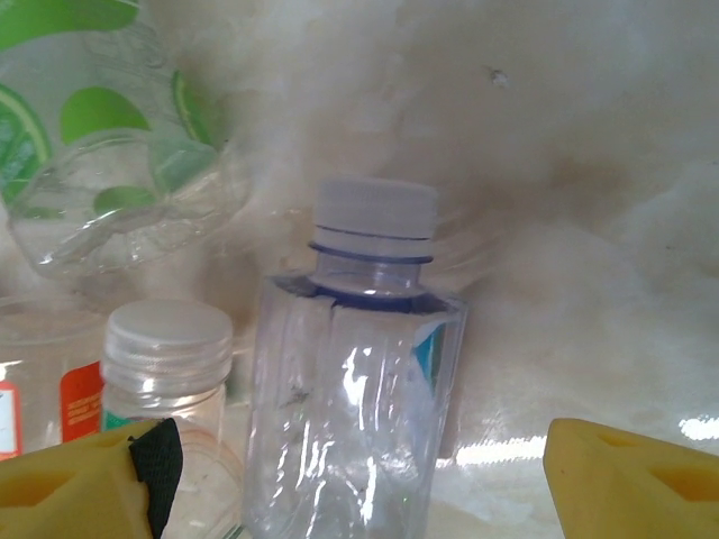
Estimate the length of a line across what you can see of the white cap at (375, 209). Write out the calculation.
Physical span ≈ 1.8 cm
Edge pixels: (371, 256), (379, 178)
Span in pixels = √((379 - 371)² + (256 - 178)²) = 78 px
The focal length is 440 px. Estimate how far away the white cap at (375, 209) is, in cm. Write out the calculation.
Distance from the camera = focal length × physical span / span in pixels = 440 × 1.8 / 78 = 10.2 cm
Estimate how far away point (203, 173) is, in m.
0.160
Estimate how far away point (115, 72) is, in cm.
12.5
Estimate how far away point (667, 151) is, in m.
0.113
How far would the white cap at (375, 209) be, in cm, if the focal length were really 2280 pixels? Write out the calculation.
Distance from the camera = focal length × physical span / span in pixels = 2280 × 1.8 / 78 = 52.6 cm
